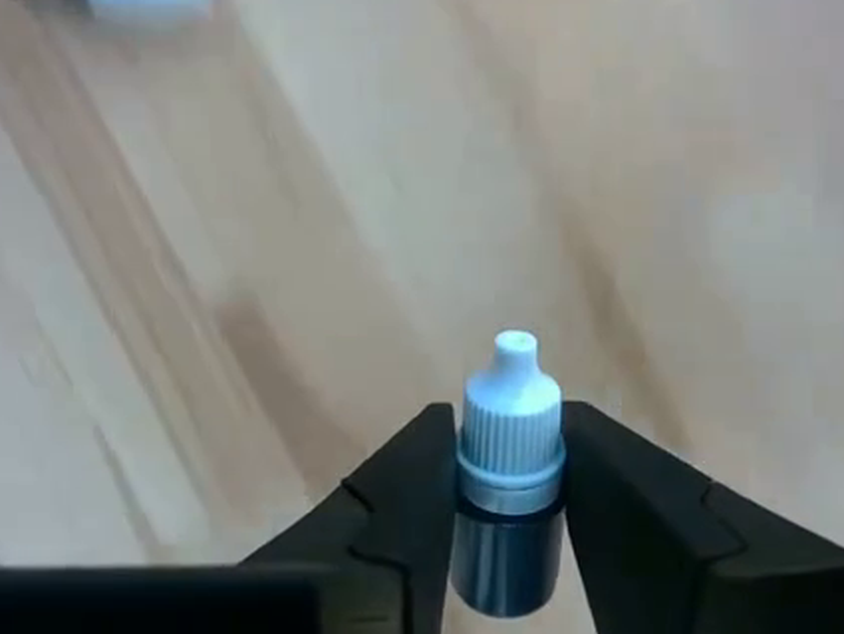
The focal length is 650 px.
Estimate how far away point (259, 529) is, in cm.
16.2
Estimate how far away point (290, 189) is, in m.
0.148
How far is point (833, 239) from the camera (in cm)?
12.7
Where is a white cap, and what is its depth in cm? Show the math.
Pixel: (509, 438)
Edge pixels: (511, 330), (511, 513)
Apparent size = 513 - 330 = 183 px
Actual size ≈ 2.8 cm
Depth = focal length * actual size / apparent size = 650 * 2.8 / 183 = 9.9 cm
